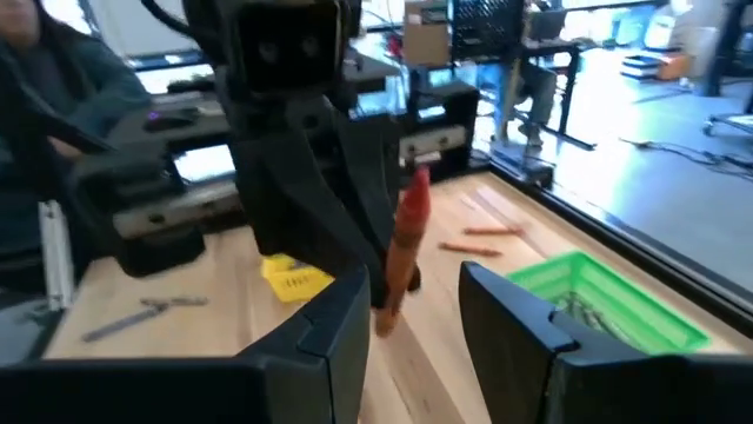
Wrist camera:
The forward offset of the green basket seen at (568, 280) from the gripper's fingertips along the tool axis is 0.302 m.
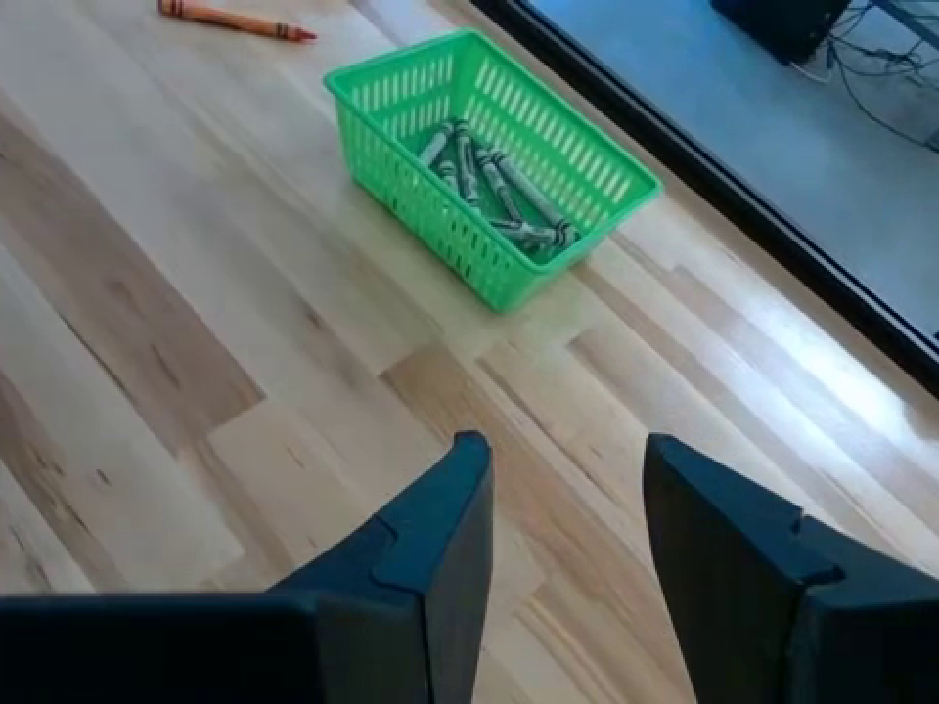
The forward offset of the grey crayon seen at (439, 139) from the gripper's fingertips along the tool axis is 0.307 m.
